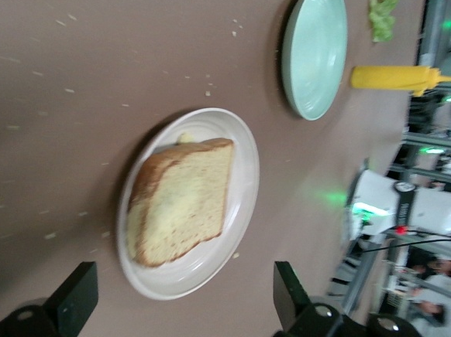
Q: Determine if the beige plate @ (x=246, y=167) is positioned left of the end effector.
A: No.
Q: How far do I need to slide sideways to line up with the bread slice?
A: Left by 1.4 centimeters.
Q: Given the gripper's current pointing direction, how far ahead of the fingertips is the beige plate?
A: 22.3 centimeters.
Q: Going 8 centimeters along the direction the fingers point: short of the bread slice still?
A: Yes.
Q: In the wrist-mounted camera's frame, is an up or a down shift needed to point at the beige plate?
A: Up.
